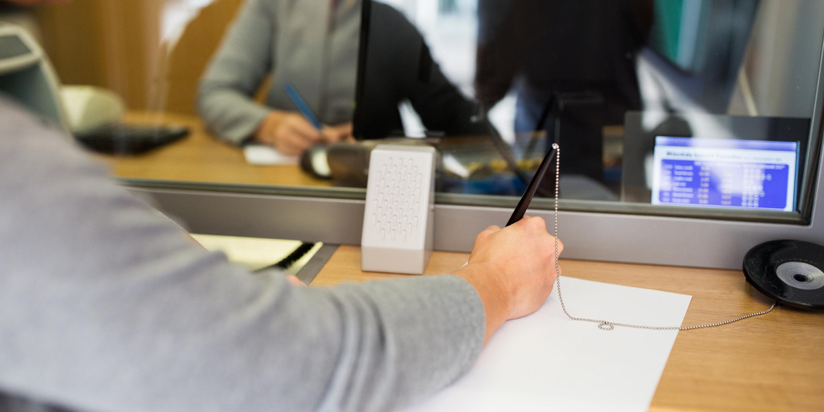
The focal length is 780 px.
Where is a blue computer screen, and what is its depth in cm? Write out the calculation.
Position in the image: (724, 174)
Opposite edges: (654, 170), (795, 176)
Apparent size = √((795 - 654)² + (176 - 170)²) = 141 px
True size ≈ 17.3 cm
Distance from the camera = focal length · true size / apparent size = 780 · 17.3 / 141 = 95.7 cm
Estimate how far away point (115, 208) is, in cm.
57.5
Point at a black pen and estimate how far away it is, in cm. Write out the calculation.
Position in the image: (532, 186)
Opposite edges: (508, 225), (557, 143)
Apparent size = √((557 - 508)² + (225 - 143)²) = 96 px
True size ≈ 10.5 cm
Distance from the camera = focal length · true size / apparent size = 780 · 10.5 / 96 = 85.3 cm
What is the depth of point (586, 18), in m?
1.01
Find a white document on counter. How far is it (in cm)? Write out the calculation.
Position in the image: (266, 156)
Opposite edges: (243, 152), (298, 161)
Apparent size = √((298 - 243)² + (161 - 152)²) = 56 px
True size ≈ 9.7 cm
Distance from the camera = focal length · true size / apparent size = 780 · 9.7 / 56 = 135.1 cm
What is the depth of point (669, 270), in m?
0.95
